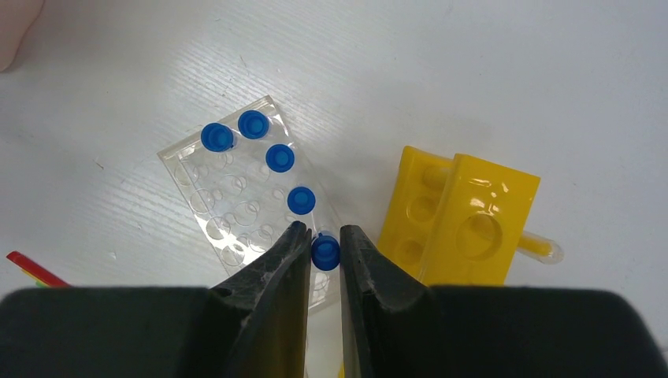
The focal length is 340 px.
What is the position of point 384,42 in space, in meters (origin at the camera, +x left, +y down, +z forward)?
(-0.037, -0.099, 0.232)

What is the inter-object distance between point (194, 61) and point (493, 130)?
0.213 metres

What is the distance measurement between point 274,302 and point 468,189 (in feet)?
0.378

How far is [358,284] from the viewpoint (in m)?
0.080

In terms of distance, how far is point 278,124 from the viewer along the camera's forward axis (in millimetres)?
233

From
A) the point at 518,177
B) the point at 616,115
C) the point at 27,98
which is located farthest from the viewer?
the point at 616,115

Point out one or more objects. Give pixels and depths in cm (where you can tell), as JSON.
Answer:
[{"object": "clear plastic tube rack", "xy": [228, 205]}, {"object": "yellow holed rack", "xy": [473, 220], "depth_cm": 15.6}, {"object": "blue-capped clear tube", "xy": [325, 253]}]

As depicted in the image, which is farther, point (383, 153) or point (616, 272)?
point (616, 272)

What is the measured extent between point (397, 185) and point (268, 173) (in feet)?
0.297

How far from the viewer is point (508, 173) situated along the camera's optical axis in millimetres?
152

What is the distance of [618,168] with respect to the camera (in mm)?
251

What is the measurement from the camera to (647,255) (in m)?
0.260

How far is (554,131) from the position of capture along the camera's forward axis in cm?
24.5

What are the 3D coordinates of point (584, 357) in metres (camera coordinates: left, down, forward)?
(-0.022, 0.015, 0.029)

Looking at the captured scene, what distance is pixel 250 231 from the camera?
23.9 cm

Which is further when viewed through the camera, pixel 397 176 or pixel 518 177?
pixel 397 176

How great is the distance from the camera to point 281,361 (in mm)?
64

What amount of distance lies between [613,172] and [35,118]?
0.410 metres
